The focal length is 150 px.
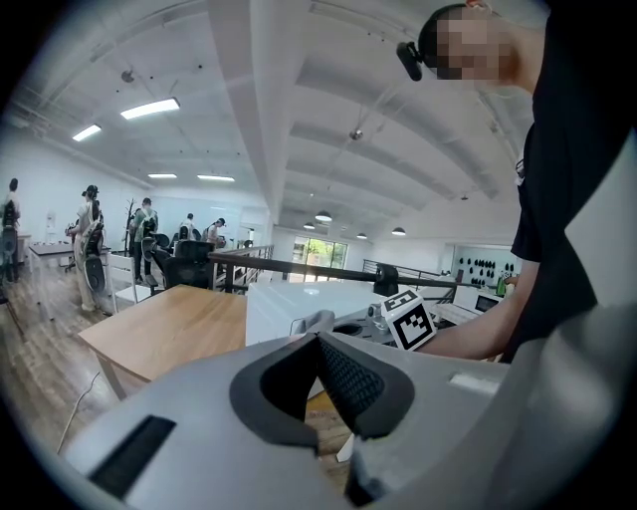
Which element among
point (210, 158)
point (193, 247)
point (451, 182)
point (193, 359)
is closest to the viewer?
point (193, 359)

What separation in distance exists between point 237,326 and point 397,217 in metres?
6.549

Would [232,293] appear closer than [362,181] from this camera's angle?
Yes

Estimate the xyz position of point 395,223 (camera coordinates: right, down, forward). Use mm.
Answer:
(3196, -1400, 5748)

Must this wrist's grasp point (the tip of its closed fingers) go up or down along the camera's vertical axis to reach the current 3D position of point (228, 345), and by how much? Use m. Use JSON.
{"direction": "down", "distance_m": 0.290}

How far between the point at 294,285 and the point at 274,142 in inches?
92.13

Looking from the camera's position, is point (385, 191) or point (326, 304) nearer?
point (326, 304)

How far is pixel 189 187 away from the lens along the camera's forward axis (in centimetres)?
422.2

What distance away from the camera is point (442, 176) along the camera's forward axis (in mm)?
3317

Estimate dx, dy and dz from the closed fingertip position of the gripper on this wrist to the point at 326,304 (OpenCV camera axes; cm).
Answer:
(1.7, 7.9, 30.6)

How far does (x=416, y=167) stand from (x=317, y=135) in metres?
2.778

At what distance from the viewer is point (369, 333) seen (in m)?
0.220

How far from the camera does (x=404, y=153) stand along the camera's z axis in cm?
297.6

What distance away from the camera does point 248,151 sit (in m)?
1.483

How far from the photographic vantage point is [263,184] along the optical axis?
2508mm

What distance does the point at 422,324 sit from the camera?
180mm

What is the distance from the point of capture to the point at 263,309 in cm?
38.8

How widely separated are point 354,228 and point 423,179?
3.033 meters

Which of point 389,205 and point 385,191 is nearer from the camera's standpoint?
point 385,191

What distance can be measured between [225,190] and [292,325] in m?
6.062

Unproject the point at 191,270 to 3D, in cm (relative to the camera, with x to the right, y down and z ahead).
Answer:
(-104.2, 10.6, 103.4)

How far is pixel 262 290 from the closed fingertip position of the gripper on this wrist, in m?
0.380

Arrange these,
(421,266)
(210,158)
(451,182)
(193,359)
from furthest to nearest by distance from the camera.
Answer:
(421,266)
(210,158)
(451,182)
(193,359)

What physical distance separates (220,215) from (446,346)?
6161mm

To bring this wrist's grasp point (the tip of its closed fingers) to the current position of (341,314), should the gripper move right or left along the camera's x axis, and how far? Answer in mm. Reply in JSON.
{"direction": "right", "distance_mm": 50}

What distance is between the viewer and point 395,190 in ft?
15.786

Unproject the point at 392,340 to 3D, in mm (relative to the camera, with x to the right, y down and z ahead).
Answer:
(105, 116, 184)
